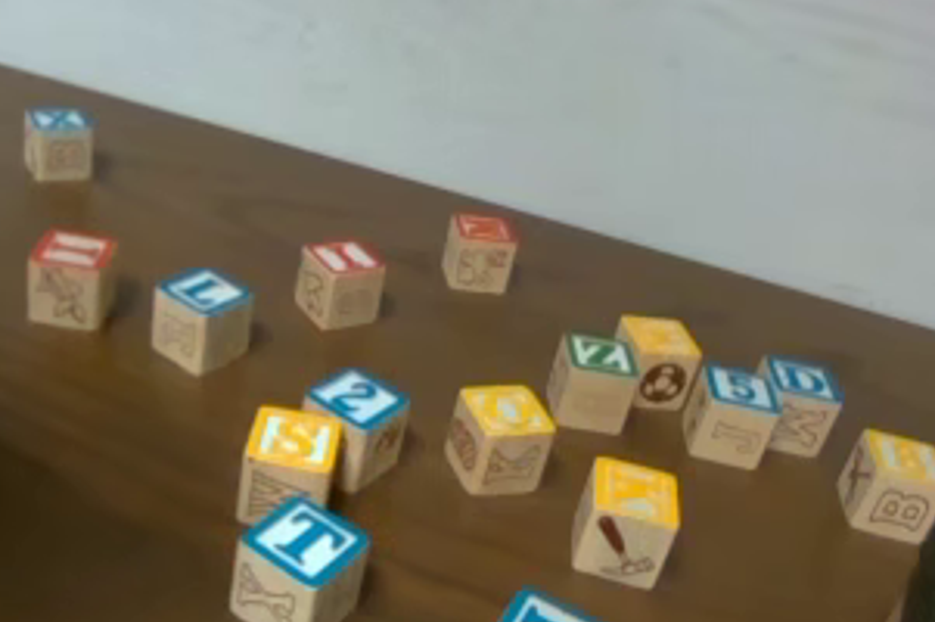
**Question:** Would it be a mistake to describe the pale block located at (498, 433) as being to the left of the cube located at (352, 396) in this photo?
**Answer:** yes

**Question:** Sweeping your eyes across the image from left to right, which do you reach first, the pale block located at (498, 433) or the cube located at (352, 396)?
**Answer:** the cube

